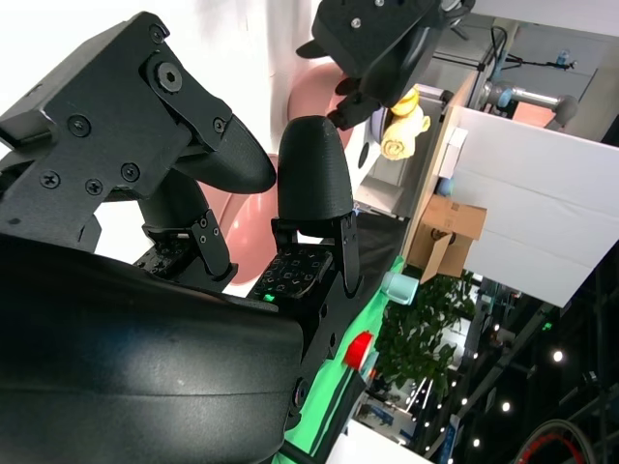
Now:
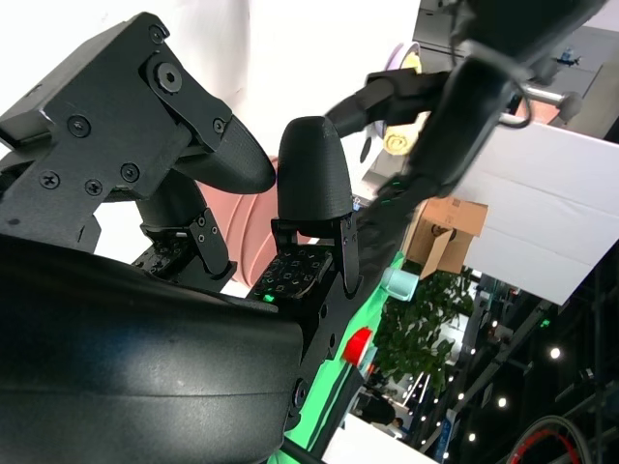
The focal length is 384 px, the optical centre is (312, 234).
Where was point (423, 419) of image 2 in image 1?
[426, 424]
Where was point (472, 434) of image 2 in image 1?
[476, 440]
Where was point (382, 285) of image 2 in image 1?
[382, 289]
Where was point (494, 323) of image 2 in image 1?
[496, 327]
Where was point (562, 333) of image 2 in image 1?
[564, 336]
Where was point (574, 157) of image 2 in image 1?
[571, 159]
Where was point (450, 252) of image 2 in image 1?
[450, 256]
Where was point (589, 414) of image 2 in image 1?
[593, 417]
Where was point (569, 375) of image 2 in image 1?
[572, 378]
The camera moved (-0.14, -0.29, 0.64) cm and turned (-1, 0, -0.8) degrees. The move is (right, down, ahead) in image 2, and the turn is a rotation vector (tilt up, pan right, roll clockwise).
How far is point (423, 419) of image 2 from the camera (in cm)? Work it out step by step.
Match in image 1: (426, 424)
Lens distortion: small
With the camera's turn undone = (426, 424) rotated by (1, 0, 0.8) degrees = (422, 417)
Shift in y = 417 - 419 = -2 px, too small to triangulate
Estimated depth ≈ 453.6 cm
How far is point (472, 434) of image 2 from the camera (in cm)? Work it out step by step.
Match in image 1: (476, 440)
Lens distortion: small
With the camera's turn undone = (476, 440) rotated by (1, 0, 0.8) degrees = (472, 434)
Shift in x = 472 - 472 = 0 px, too small to triangulate
Estimated depth ≈ 436.7 cm
